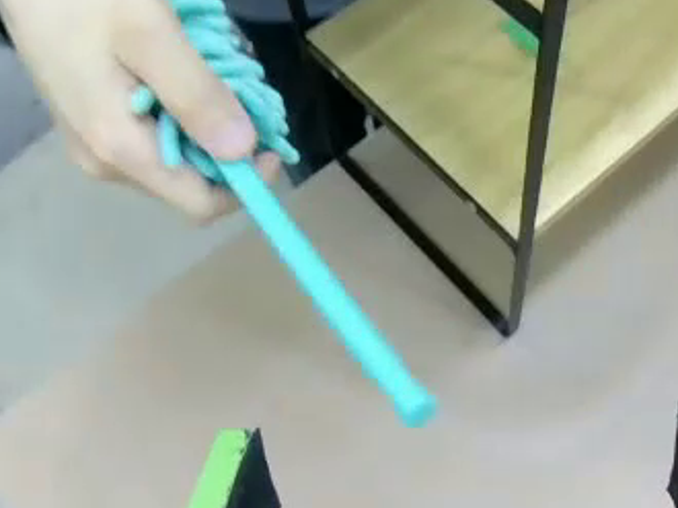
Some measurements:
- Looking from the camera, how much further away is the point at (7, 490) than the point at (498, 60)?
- 11.1 centimeters
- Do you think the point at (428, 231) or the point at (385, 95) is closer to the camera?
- the point at (385, 95)
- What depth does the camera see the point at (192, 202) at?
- 27.3 centimeters
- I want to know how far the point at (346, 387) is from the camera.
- 53.1 centimeters
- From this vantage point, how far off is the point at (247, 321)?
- 56.6 centimeters
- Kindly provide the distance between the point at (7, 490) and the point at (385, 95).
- 42.3 centimeters
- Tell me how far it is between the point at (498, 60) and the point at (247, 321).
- 27.1 centimeters
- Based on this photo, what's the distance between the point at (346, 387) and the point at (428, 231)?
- 13.6 centimeters
